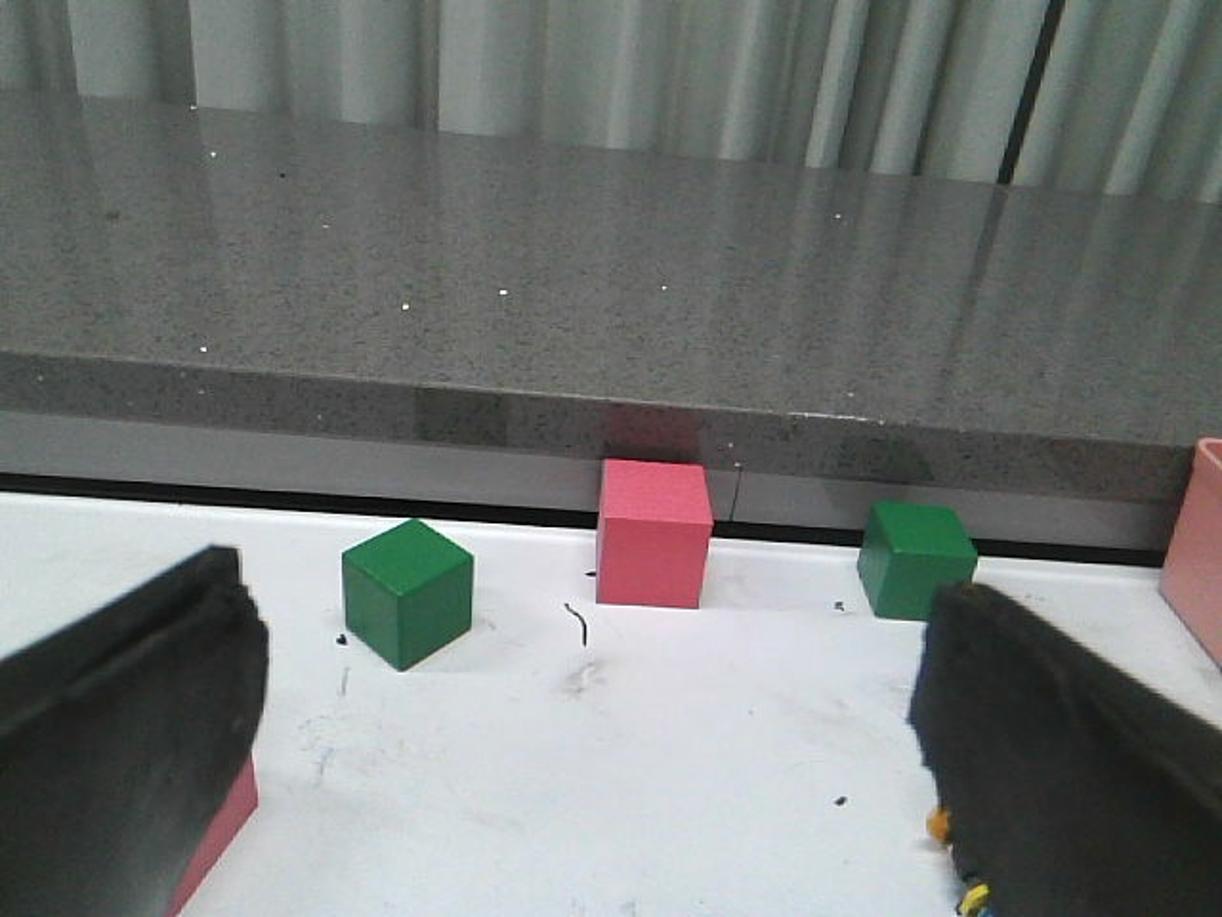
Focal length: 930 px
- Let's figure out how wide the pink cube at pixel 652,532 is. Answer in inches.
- 2.4 in
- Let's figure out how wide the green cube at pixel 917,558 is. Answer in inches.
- 2.6 in
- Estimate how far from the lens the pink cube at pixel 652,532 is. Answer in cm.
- 50.2 cm
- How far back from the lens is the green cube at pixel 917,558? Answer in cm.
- 51.9 cm
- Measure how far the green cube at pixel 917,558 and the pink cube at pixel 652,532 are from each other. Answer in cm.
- 14.9 cm
